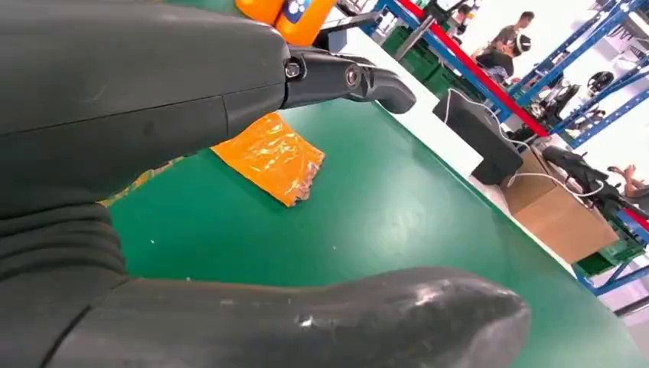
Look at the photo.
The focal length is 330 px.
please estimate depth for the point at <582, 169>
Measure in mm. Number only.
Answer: 744
